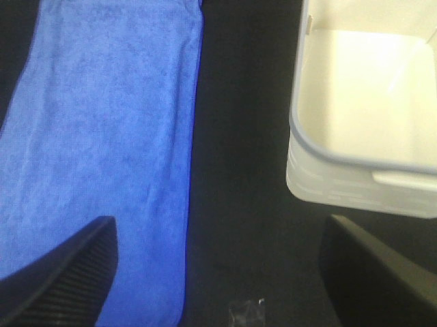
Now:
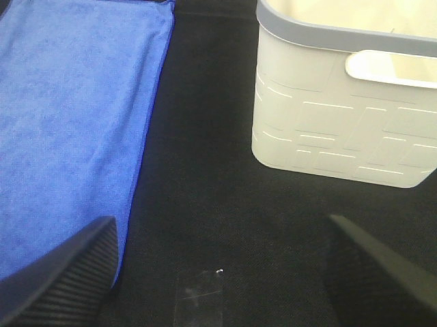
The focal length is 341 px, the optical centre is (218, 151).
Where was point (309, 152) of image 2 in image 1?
[338, 197]
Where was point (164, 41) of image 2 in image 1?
[195, 50]
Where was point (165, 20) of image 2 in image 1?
[194, 22]
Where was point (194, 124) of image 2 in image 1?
[232, 153]
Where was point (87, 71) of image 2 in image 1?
[128, 97]
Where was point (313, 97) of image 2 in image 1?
[341, 182]
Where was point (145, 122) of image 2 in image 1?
[188, 154]
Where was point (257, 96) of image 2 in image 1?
[290, 166]
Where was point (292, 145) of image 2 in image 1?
[323, 194]
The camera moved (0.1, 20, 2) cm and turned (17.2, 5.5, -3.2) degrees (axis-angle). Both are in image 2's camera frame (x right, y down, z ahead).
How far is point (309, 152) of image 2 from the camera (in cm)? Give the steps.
Same point in image 1: (338, 197)
Lens distortion: small
Without the rotation = (338, 197) rotated by (-17.2, -5.5, 3.2) degrees = (306, 312)
Parallax in y = 312 - 152 = 160 px
Pixels from centre = 312 - 151 = 161 px
Depth = (focal length * move down - pixels from centre * move ahead) / parallax = (341 * 20 - 161 * 2) / 160 = (6820 - 322) / 160 = 6498 / 160 = 40.6 cm
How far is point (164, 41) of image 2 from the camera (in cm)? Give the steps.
Same point in image 1: (195, 50)
Lens distortion: small
Without the rotation = (195, 50) rotated by (-17.2, -5.5, 3.2) degrees = (166, 153)
Parallax in y = 153 - 41 = 112 px
Pixels from centre = 153 - 151 = 2 px
Depth = (focal length * move down - pixels from centre * move ahead) / parallax = (341 * 20 - 2 * 2) / 112 = (6820 - 4) / 112 = 6816 / 112 = 60.9 cm
